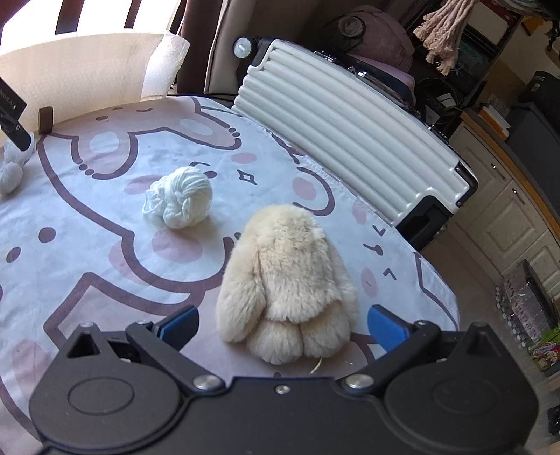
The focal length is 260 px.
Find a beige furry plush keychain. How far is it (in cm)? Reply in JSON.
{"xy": [288, 299], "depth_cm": 18.9}
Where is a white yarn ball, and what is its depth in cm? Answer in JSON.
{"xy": [179, 198], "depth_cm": 22.8}
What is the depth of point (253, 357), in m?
0.20
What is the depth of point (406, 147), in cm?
38.2
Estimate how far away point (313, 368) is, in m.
0.22
